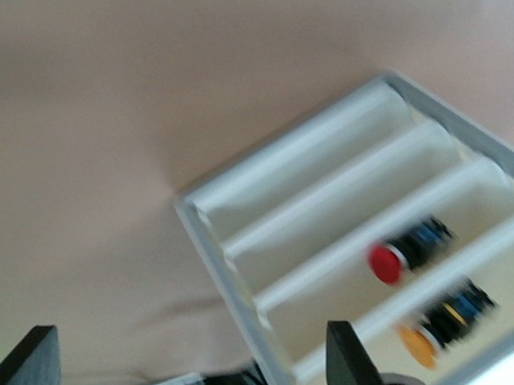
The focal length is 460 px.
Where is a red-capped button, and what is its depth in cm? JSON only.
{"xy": [385, 262], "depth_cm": 41.0}
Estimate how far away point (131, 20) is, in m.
0.35
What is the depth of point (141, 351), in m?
0.67
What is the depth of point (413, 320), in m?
0.39
